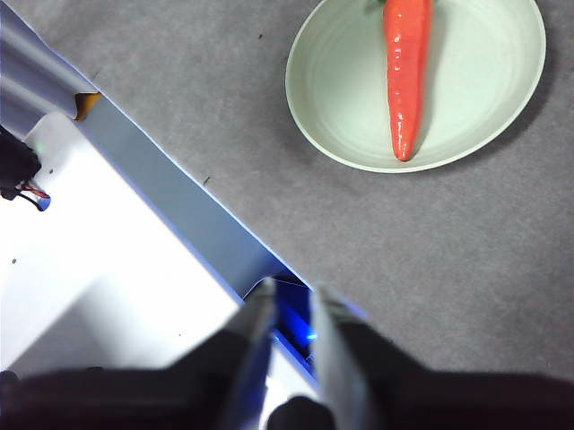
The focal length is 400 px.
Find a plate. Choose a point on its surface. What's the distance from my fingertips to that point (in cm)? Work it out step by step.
Where the fingertips would meet: pixel (293, 291), depth: about 13.4 cm
Plate: pixel (342, 107), depth: about 35.4 cm
Ahead = object depth - fingertip depth = 35.4 - 13.4 = 22.0 cm
Right of the fingertips: about 4.2 cm
Down from the fingertips: about -12.0 cm
Total distance = sqrt(ahead^2 + right^2 + down^2) = sqrt(22.0^2 + 4.2^2 + (-12.0)^2) = 25.4 cm
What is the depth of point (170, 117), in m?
0.416
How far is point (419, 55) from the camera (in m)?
0.312
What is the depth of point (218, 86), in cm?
40.8
